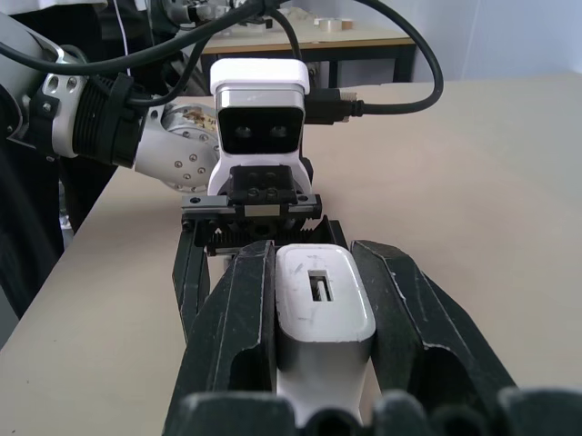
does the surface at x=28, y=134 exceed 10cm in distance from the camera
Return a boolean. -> True
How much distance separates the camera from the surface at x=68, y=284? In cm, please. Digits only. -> 23.6
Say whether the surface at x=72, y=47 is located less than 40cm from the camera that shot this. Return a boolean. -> True
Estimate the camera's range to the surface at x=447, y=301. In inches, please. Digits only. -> 2.7
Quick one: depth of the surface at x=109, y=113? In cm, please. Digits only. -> 23.1
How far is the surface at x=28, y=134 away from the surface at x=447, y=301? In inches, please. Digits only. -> 10.4
